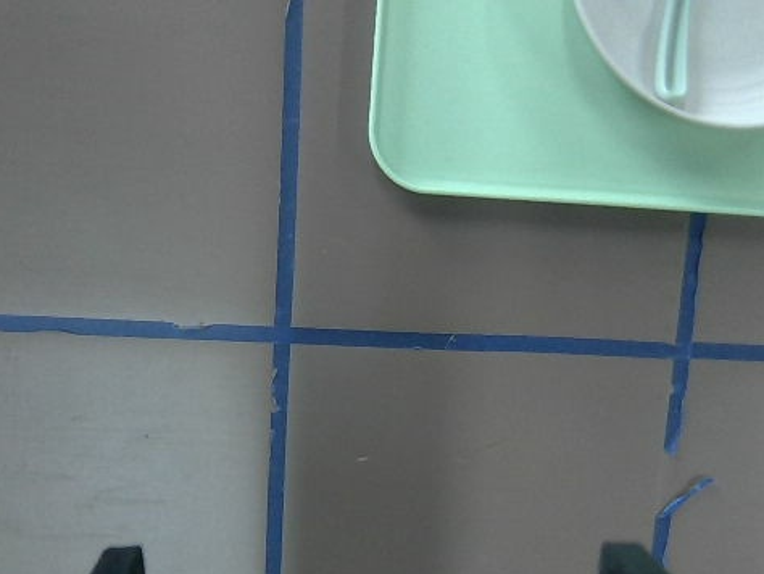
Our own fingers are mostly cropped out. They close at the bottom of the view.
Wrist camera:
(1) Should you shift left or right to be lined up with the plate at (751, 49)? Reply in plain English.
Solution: Right, as far as I can tell.
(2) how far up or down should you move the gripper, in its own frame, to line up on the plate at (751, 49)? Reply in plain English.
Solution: Move 6.7 inches up.
